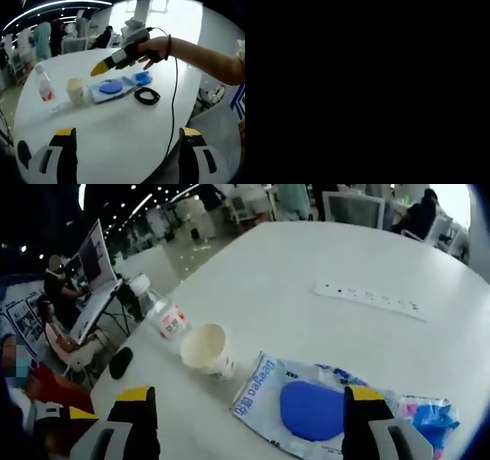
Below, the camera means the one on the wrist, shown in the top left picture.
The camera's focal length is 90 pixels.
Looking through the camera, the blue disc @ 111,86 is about 15 in away.
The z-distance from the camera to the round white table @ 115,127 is 10 in.
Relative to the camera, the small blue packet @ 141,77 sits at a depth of 19 in.
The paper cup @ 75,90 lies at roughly 10 in from the camera.
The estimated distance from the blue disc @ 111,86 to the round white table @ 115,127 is 8 in.
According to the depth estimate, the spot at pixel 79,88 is 10 in from the camera.
